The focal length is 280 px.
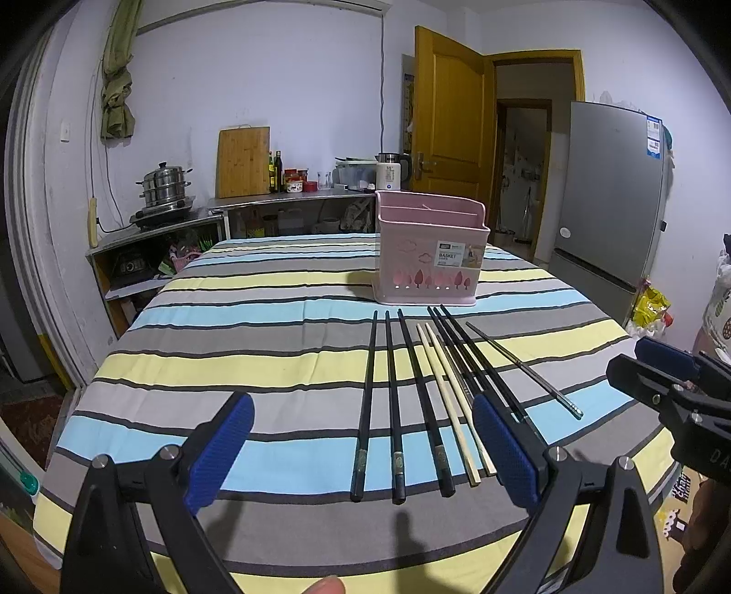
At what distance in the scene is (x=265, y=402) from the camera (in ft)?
0.715

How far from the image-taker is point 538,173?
314.3 cm

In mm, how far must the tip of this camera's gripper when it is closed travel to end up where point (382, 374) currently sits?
127

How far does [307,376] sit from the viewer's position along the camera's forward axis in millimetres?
248

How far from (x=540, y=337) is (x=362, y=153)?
1.826 meters

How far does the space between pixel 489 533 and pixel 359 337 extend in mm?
227

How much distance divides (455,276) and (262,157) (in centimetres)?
152.9

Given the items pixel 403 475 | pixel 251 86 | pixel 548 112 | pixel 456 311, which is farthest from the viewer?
pixel 548 112

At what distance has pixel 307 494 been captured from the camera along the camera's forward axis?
151 millimetres

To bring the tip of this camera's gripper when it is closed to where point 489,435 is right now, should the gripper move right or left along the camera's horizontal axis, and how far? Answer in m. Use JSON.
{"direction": "right", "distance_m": 0.047}

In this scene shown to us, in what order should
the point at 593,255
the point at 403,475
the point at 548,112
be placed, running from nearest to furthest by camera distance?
the point at 403,475 → the point at 593,255 → the point at 548,112

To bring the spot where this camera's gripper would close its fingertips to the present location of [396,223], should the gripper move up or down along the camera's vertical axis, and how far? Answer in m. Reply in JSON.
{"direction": "up", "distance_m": 0.140}

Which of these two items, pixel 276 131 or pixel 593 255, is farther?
pixel 276 131

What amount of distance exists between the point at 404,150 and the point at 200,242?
1559 millimetres

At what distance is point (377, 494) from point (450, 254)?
0.936ft

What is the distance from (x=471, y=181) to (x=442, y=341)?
6.491 ft

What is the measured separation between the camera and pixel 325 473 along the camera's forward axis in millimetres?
166

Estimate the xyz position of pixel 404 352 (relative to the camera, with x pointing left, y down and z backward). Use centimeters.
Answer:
(-4.3, 3.9, -28.3)

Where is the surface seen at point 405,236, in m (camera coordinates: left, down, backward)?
(-0.052, -0.093, -0.327)

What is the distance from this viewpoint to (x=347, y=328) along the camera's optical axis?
31.5cm

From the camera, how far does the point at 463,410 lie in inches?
8.47

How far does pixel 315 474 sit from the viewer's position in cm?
16.4

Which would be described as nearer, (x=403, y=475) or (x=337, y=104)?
(x=403, y=475)

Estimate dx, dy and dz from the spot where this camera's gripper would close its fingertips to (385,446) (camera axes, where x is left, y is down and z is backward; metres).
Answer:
(-0.018, 0.061, -0.058)

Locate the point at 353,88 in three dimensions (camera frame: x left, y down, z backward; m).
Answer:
(0.055, -1.519, -1.448)

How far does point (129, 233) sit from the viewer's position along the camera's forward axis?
3.139 feet
